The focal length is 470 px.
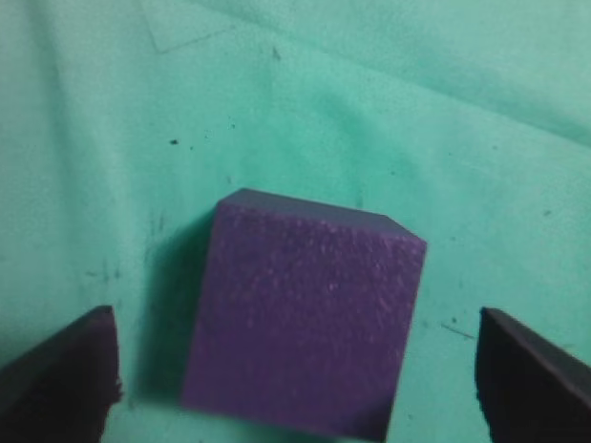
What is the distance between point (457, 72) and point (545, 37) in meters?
0.035

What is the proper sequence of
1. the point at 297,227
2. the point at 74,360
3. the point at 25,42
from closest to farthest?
the point at 74,360
the point at 297,227
the point at 25,42

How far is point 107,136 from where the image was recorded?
0.572 ft

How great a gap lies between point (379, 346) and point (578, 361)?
1.90 inches

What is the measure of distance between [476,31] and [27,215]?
18.1 cm

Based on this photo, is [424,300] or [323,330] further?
[424,300]

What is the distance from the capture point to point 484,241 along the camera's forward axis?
180mm

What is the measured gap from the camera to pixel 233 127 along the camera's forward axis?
0.175 meters

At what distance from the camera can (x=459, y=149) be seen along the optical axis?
0.177m

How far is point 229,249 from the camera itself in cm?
12.6

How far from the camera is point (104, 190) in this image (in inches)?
6.92

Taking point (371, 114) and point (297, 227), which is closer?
point (297, 227)

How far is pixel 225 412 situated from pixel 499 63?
6.00 inches

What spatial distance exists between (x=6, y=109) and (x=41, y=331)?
0.275 feet

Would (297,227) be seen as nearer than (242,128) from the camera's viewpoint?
Yes

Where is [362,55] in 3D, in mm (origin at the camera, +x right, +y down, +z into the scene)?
(25, -62, 174)

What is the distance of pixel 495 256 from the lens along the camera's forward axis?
0.593ft

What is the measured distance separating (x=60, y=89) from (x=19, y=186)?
0.128 ft

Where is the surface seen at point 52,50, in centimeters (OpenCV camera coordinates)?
(-8.9, -6.2, 17.0)

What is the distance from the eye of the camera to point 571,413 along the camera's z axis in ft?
0.266

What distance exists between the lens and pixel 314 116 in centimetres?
17.5

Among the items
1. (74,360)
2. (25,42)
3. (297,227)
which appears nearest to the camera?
(74,360)

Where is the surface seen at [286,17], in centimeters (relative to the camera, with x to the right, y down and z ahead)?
(-0.3, -7.6, 17.2)
